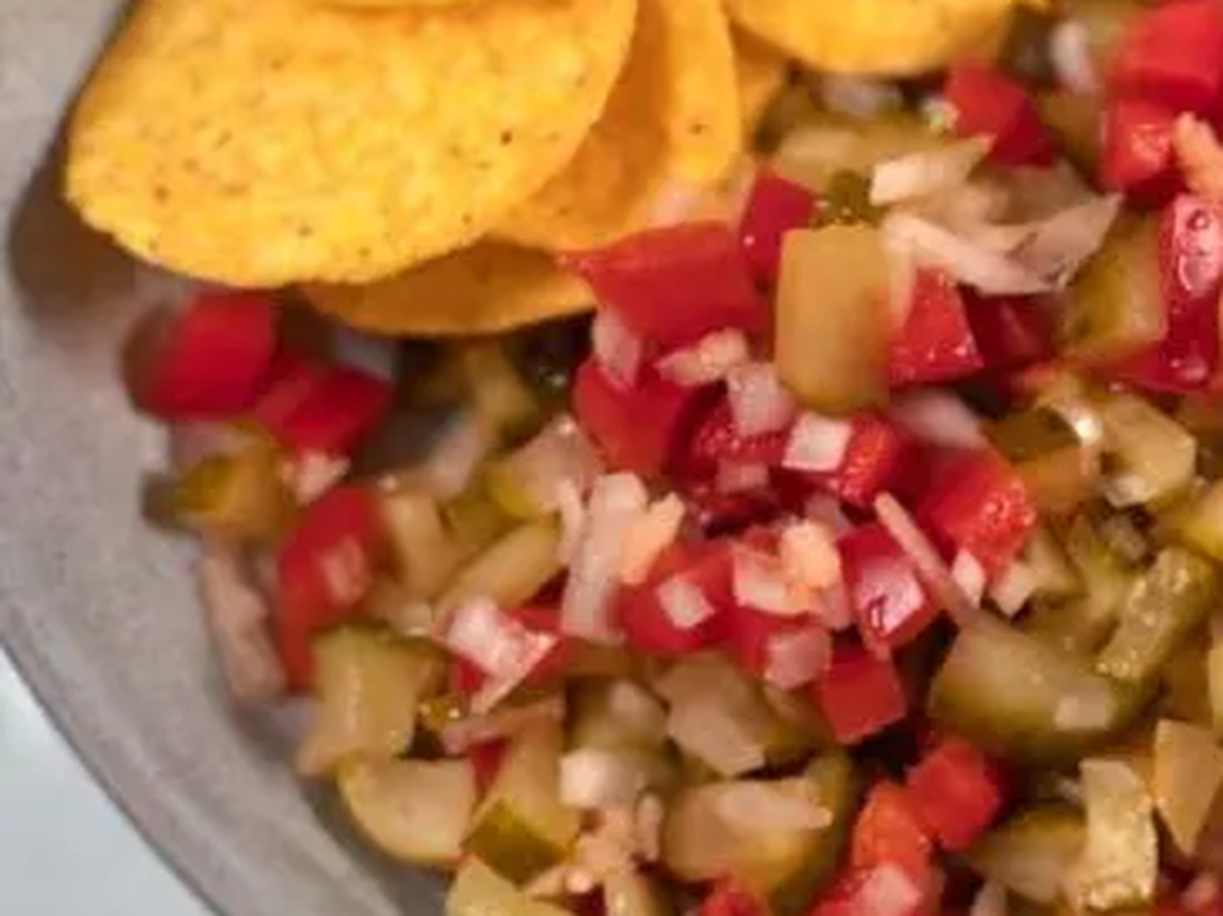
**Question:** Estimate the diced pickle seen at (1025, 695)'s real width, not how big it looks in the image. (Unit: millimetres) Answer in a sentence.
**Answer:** The diced pickle seen at (1025, 695) has a width of 11 mm.

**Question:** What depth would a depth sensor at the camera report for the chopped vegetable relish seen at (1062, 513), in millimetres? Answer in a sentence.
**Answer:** The chopped vegetable relish seen at (1062, 513) has a depth from the camera of 414 mm.

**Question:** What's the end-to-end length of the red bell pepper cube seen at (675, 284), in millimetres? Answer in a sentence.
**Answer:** Tip to tip, the red bell pepper cube seen at (675, 284) measures about 17 mm.

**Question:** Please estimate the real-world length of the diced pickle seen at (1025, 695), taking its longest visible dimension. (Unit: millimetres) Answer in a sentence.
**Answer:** The longest side of the diced pickle seen at (1025, 695) is approximately 17 mm.

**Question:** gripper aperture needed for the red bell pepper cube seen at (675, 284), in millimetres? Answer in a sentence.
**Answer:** The width across the red bell pepper cube seen at (675, 284) works out to 12 mm.

